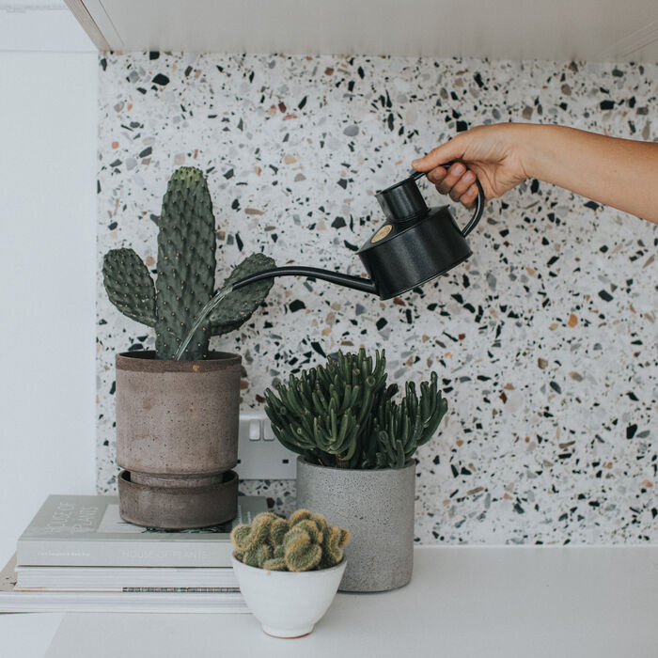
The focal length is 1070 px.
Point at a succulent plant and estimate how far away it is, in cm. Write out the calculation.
Location: (183, 274)
Edges: (183, 357), (185, 167)
Size in the image = sqrt((185 - 183)^2 + (357 - 167)^2) = 190 px
Physical size: about 22.1 cm
Depth = focal length * physical size / size in the image = 1070 * 22.1 / 190 = 124.5 cm
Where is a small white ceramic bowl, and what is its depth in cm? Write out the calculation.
Location: (288, 597)
Edges: (242, 595), (333, 598)
Size in the image = sqrt((333 - 242)^2 + (598 - 595)^2) = 91 px
Physical size: about 9.1 cm
Depth = focal length * physical size / size in the image = 1070 * 9.1 / 91 = 107.0 cm
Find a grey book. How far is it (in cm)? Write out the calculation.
Location: (121, 539)
Edges: (20, 537), (264, 510)
Size in the image = sqrt((264 - 20)^2 + (537 - 510)^2) = 245 px
Physical size: about 26.6 cm
Depth = focal length * physical size / size in the image = 1070 * 26.6 / 245 = 116.2 cm
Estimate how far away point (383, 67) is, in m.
1.368
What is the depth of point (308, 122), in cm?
136.2
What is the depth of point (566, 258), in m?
1.396
